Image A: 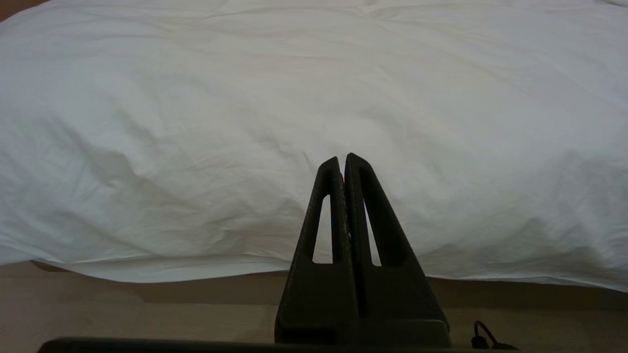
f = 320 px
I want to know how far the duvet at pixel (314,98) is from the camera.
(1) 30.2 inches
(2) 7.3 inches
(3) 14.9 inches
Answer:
3
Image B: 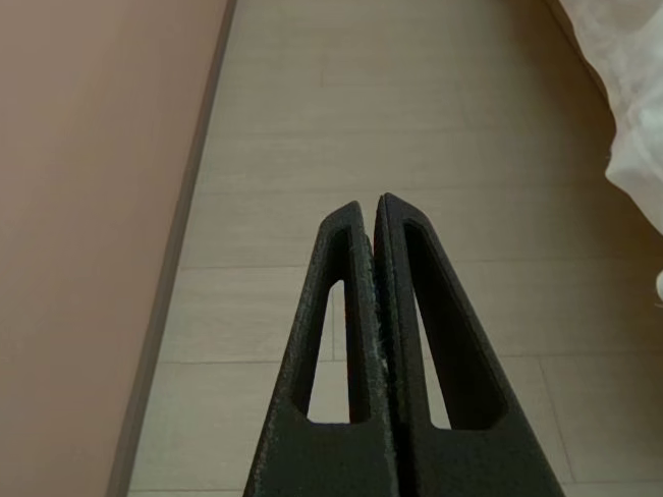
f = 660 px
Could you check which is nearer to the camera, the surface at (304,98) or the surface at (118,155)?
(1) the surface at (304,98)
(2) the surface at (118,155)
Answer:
2
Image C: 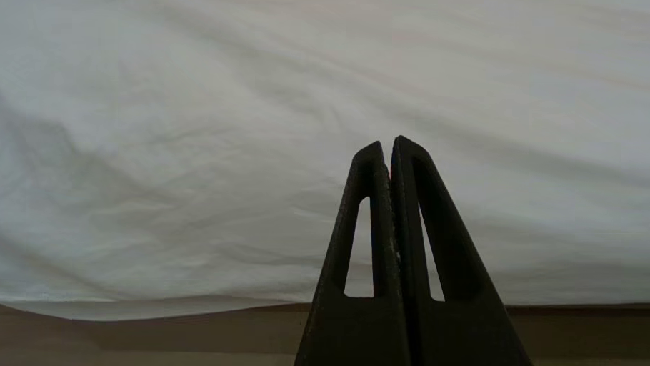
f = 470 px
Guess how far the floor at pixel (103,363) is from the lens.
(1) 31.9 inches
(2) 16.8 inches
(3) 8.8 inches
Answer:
1
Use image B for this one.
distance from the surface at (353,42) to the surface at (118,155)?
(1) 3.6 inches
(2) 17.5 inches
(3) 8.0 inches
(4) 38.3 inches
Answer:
4
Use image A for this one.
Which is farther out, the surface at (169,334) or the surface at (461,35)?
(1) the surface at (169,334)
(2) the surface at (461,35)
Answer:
1
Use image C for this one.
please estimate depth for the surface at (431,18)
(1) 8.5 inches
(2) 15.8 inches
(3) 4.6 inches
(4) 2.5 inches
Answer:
2
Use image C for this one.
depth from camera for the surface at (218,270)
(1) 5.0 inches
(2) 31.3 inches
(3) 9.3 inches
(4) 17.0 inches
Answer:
4
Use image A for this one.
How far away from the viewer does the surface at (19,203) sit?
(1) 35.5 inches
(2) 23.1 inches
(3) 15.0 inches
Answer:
3
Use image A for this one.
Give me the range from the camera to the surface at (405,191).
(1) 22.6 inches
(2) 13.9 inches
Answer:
2
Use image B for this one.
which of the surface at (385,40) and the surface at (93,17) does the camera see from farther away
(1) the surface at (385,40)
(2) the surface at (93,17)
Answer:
1
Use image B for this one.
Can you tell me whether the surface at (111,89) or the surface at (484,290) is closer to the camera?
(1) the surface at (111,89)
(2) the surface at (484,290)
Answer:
1
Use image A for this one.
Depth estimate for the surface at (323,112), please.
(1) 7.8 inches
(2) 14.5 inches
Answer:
2
